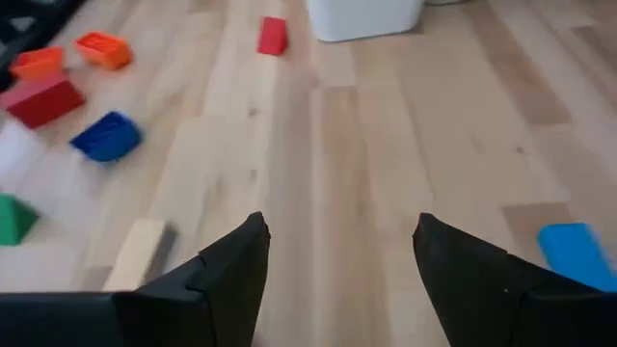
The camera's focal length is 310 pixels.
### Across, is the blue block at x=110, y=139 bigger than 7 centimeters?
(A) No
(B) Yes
A

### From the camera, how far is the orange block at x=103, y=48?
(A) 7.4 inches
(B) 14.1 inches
B

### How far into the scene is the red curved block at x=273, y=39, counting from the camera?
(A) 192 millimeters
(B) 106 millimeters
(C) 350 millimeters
C

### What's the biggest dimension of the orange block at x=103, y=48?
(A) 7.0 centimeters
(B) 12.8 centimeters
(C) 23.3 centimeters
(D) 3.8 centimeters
A

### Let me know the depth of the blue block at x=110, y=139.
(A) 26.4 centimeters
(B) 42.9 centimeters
A

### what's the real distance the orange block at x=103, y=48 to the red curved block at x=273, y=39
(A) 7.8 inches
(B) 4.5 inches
A

